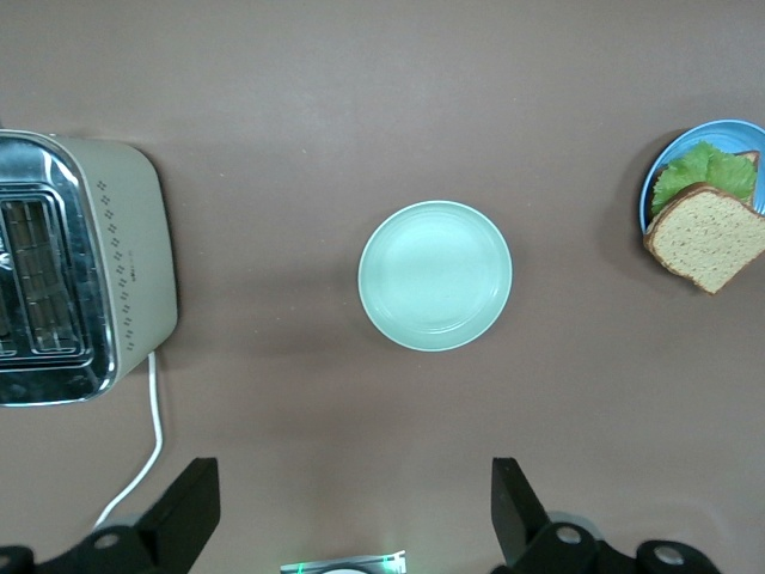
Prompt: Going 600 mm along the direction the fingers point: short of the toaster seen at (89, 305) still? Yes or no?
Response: no

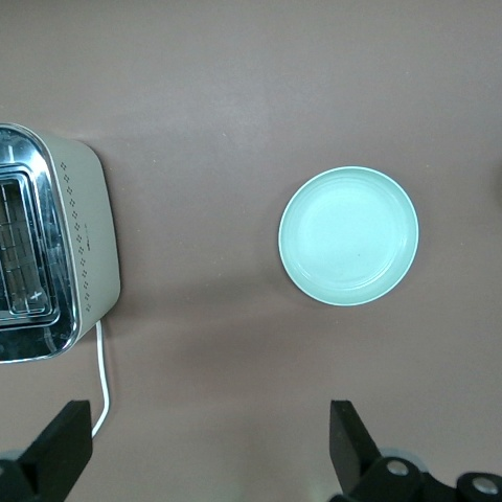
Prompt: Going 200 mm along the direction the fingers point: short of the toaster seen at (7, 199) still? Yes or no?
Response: yes

